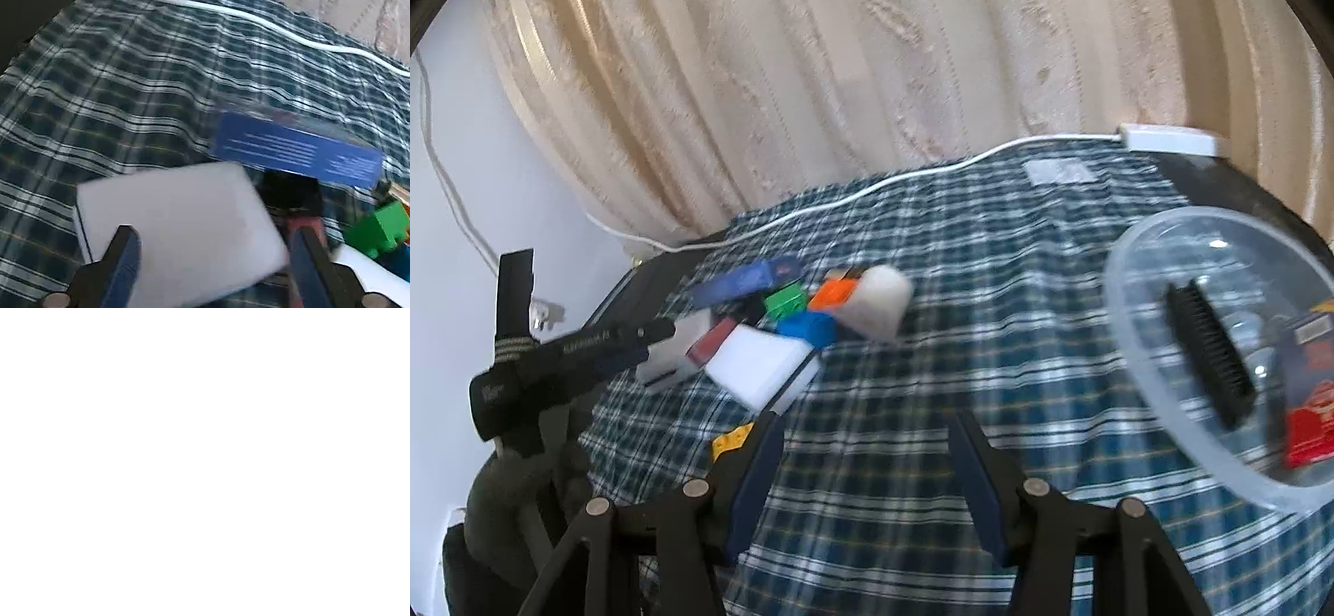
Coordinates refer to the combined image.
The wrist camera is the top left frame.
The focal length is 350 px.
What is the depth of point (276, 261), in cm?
15.1
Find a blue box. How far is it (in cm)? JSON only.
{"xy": [298, 150], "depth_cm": 18.1}
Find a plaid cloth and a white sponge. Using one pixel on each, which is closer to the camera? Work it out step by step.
Plaid cloth: pixel (127, 116), depth ≈ 21.6 cm
White sponge: pixel (179, 224), depth ≈ 14.1 cm
Comparison: 14.1 < 21.6
Closer to the camera: white sponge
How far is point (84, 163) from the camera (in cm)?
18.1
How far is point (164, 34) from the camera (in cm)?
29.1
